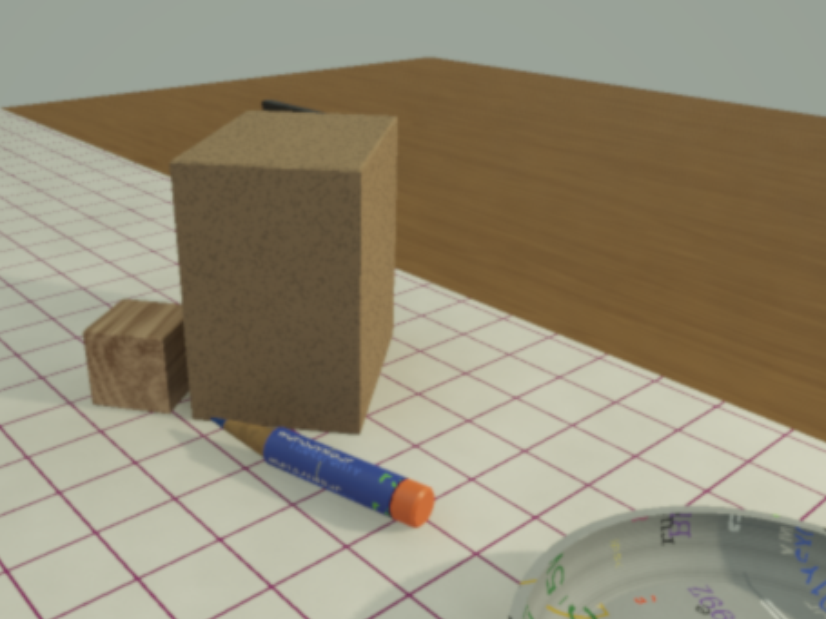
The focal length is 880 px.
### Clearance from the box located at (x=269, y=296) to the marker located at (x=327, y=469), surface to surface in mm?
7

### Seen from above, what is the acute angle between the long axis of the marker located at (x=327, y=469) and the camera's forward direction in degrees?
58

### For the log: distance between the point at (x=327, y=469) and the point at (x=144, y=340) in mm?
87

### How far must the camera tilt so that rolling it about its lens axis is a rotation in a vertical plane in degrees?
23

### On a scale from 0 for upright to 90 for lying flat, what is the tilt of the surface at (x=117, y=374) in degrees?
0

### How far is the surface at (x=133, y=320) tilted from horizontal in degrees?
0

